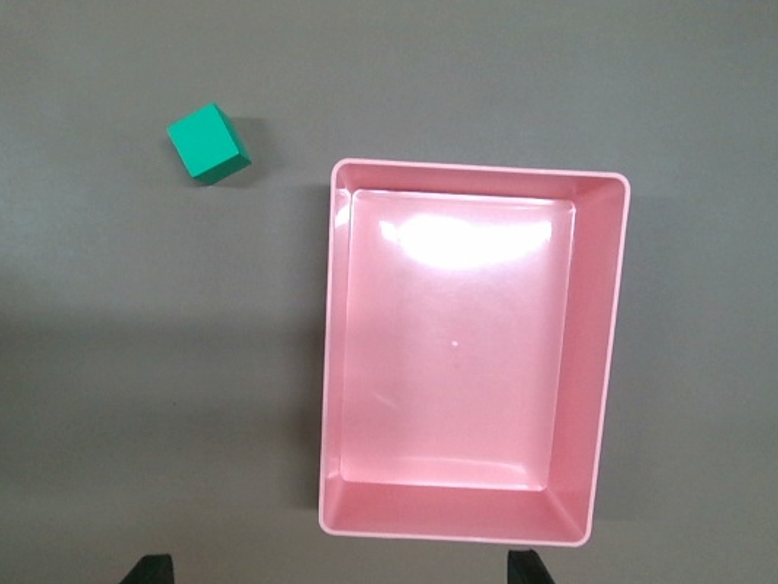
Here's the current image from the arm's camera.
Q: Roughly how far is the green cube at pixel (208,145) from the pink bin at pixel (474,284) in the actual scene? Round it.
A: My estimate is 0.28 m.
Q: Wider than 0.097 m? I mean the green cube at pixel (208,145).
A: No
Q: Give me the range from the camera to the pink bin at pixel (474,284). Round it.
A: About 0.56 m.
